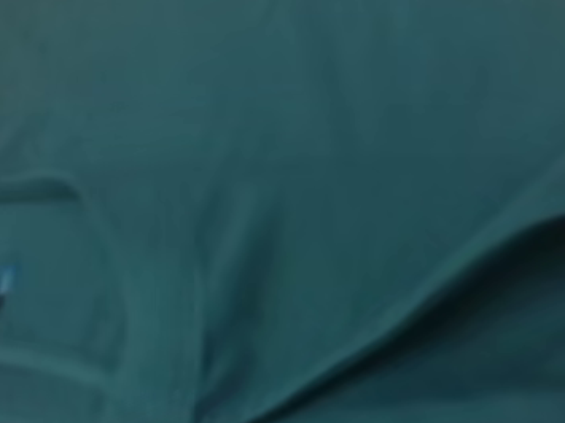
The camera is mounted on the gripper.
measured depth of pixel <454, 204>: 282 mm
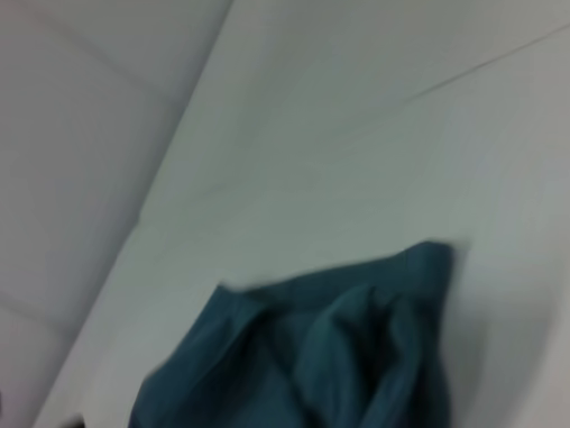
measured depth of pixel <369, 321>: 344 mm
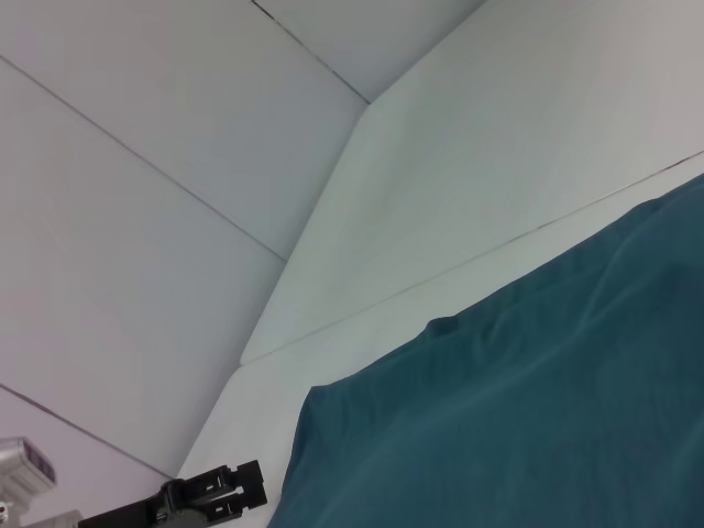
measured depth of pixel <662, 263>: 384 mm
